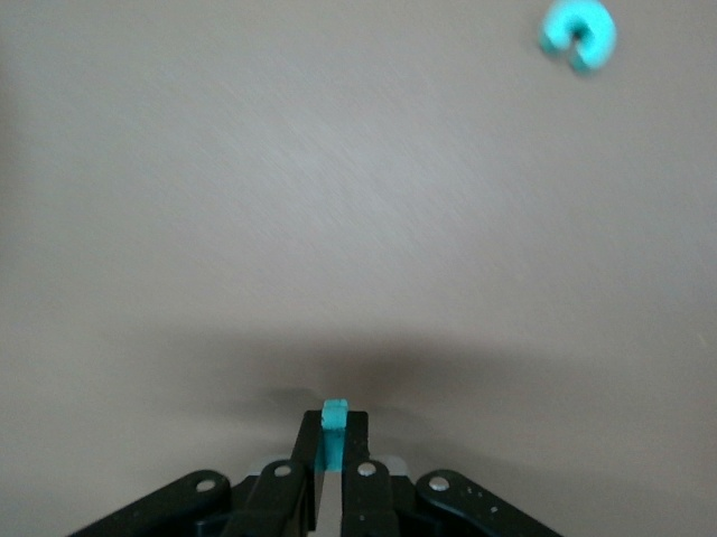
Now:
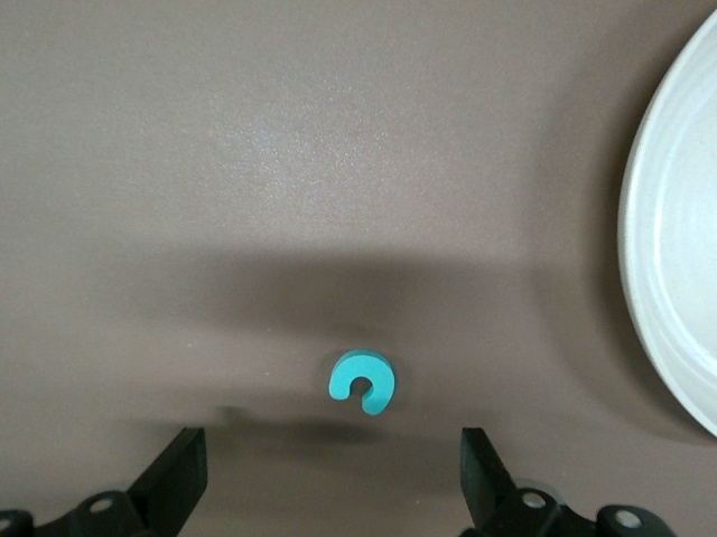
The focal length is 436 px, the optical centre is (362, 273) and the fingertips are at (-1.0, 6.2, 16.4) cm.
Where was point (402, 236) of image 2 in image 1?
out of view
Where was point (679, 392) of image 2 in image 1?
out of view
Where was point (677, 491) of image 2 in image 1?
out of view
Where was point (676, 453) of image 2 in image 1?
out of view
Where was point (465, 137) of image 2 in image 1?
out of view
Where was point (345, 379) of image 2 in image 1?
[564, 20]
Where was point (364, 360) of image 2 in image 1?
[581, 4]
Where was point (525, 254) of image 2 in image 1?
out of view
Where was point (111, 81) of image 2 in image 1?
out of view
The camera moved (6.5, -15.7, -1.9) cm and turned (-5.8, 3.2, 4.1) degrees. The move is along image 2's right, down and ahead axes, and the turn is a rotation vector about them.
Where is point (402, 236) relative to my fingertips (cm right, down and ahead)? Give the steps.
In image 1: out of view, so can't triangulate
Depth ≈ 17.0 cm
Right of the camera = (x - centre x) * depth / focal length = (402 - 362) * 17.0 / 436 = 1.6 cm
Down from the camera = (y - centre y) * depth / focal length = (236 - 273) * 17.0 / 436 = -1.4 cm
From the fingertips = (right, down, depth) - fingertips = (1.6, -1.4, 17.0) - (-1.0, 6.2, 16.4) = (2.6, -7.6, 0.6) cm
Would the fingertips close on that exact spot? no
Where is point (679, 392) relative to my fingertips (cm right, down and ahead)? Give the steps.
In image 1: out of view, so can't triangulate
Depth ≈ 16.6 cm
Right of the camera ≈ 12.3 cm
Down from the camera ≈ 4.6 cm
From the fingertips = (right, down, depth) - fingertips = (12.3, 4.6, 16.6) - (-1.0, 6.2, 16.4) = (13.3, -1.6, 0.2) cm
Would the fingertips close on that exact spot? no
